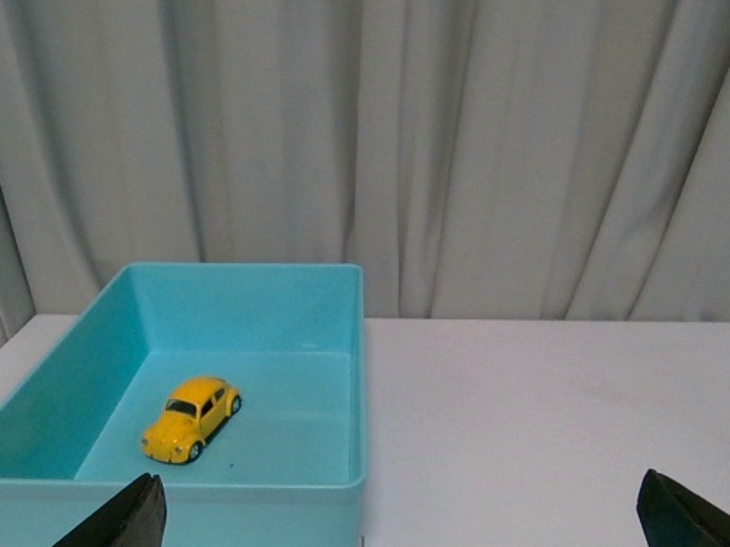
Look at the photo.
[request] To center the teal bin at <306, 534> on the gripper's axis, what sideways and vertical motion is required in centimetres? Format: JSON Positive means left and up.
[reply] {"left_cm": 2.7, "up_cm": -18.6}
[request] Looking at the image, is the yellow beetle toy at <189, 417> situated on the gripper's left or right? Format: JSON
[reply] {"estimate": "left"}
